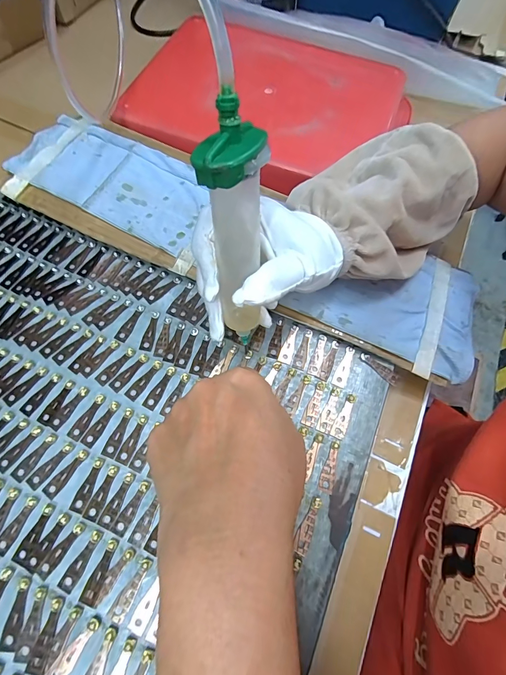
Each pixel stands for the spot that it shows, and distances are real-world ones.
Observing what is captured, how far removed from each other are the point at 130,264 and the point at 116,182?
0.083 meters

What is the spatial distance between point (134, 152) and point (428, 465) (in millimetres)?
405

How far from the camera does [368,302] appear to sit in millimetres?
279

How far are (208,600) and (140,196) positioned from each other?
309mm

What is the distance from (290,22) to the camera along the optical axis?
400 millimetres

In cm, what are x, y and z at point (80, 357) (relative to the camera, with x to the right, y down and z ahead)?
(-13.3, 1.5, 26.2)

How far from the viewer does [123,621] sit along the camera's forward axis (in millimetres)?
198

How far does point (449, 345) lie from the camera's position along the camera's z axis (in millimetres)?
278

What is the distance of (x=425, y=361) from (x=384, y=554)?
5.65 inches

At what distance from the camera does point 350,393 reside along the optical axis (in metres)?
0.256

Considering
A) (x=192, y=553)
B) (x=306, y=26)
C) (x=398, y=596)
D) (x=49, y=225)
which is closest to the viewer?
(x=192, y=553)

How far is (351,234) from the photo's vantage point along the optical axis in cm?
24.4

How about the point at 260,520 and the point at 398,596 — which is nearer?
the point at 260,520

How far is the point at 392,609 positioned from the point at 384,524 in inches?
3.35

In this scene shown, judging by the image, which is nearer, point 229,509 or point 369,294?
point 229,509

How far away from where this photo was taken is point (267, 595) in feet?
0.354

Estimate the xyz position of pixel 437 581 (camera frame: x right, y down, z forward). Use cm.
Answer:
(11.7, 15.5, 21.6)

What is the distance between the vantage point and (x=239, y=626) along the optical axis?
0.103 metres

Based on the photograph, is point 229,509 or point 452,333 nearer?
point 229,509

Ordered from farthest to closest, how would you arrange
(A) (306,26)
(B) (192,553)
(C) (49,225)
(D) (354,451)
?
(A) (306,26) → (C) (49,225) → (D) (354,451) → (B) (192,553)

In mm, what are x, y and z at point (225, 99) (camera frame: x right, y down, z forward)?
(-12, -99, 141)

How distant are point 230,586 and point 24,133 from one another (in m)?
0.488

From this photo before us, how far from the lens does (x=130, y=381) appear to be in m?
0.257
